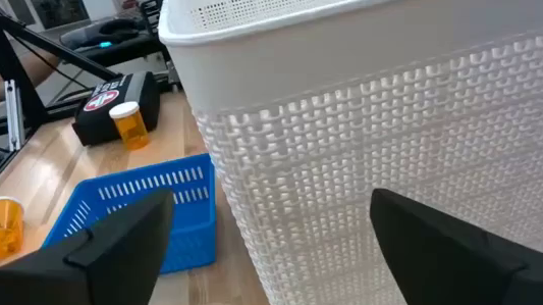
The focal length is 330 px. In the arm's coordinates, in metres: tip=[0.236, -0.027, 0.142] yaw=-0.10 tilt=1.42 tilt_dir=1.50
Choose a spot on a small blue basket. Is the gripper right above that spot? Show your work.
Small blue basket: pixel (106, 193)
Where the gripper would land: below the image
Offset right in the image ≈ -0.187 m
Offset up in the image ≈ 0.204 m
Image right, in the arm's axes = (cos(yaw), sin(yaw)) = (cos(-0.10), sin(-0.10)) = (0.995, -0.100)
Image up, in the arm's axes = (-sin(yaw), cos(yaw)) = (0.100, 0.995)
Move = offset right × image right + offset up × image up = -0.187 × (0.995, -0.100) + 0.204 × (0.100, 0.995) = (-0.166, 0.222) m
Goal = tip + move = (0.236, -0.027) + (-0.166, 0.222) = (0.070, 0.195) m
Length of the move = √((-0.166)² + 0.222²) = 0.277 m
Lined up (within 0.02 m)? 0.277 ≥ 0.02, so no
